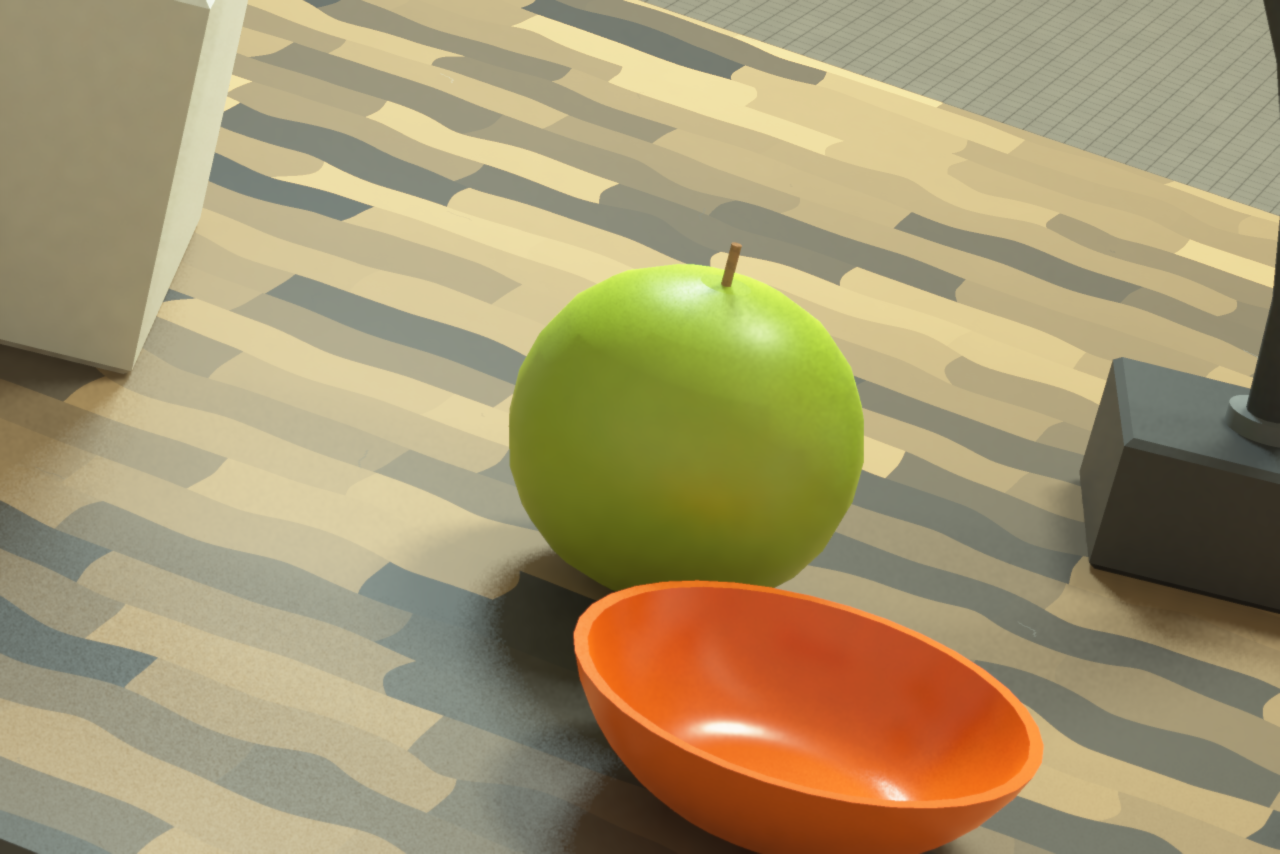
pixel x=737, y=368 / the bowl near x=800, y=719 distance: 0.08 m
camera-to-bowl near x=800, y=719 distance: 1.04 m
camera depth of pixel x=737, y=368: 1.06 m
sensor-to-pixel x=173, y=207 distance: 1.15 m
more distant: pixel x=1251, y=118 or pixel x=143, y=263: pixel x=1251, y=118
range to pixel x=1069, y=52: 5.02 m
farthest of pixel x=1178, y=306 and pixel x=1221, y=408: pixel x=1178, y=306
